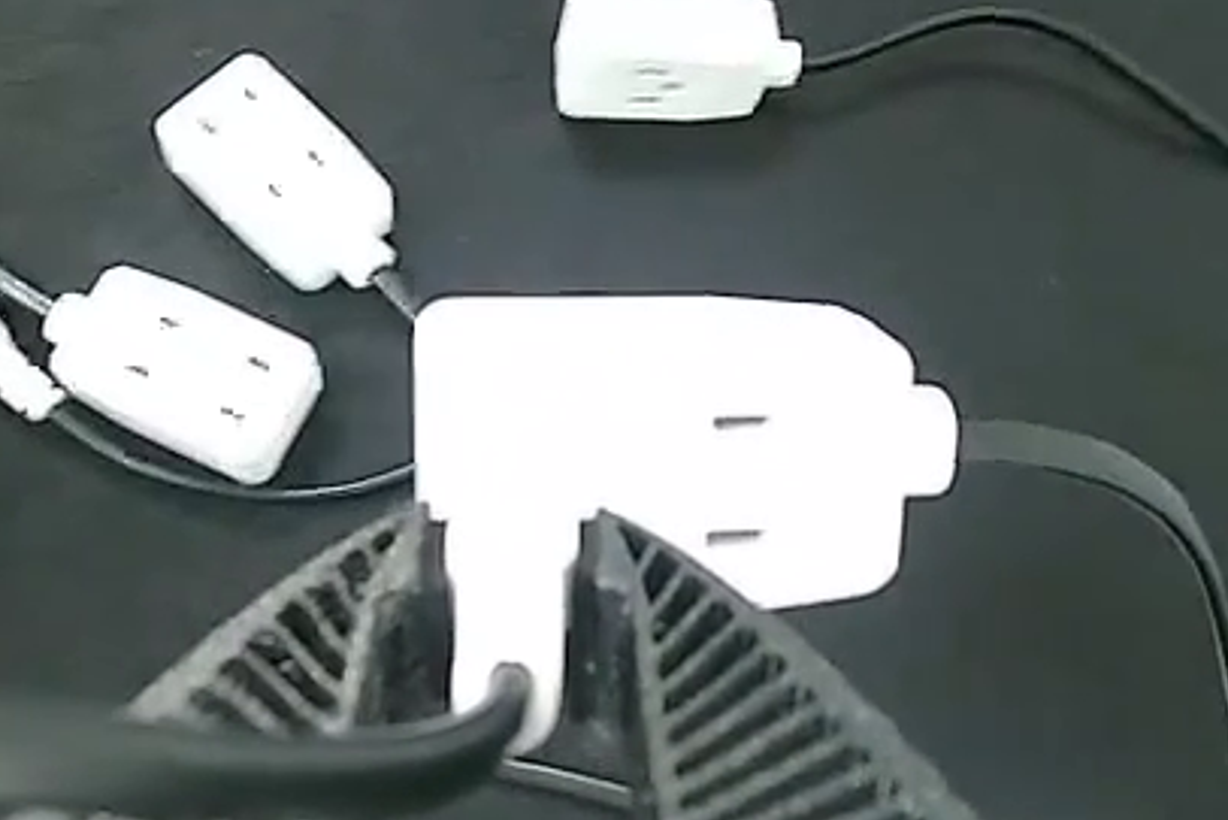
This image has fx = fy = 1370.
### More than 4.8 centimeters wide: is that true of the white two-slot socket near (173, 364)? (Y/N)
N

### Figure out the length of the white two-slot socket near (173, 364). (Unit: centimeters)
5.5 centimeters or so.

### So how far away from us is the white plug near (645, 49) in this picture? (Unit: centimeters)
Looks like 31.2 centimeters.

### Please report the distance between the lens and the white two-slot socket near (173, 364). (Unit: centimeters)
Estimated at 27.8 centimeters.

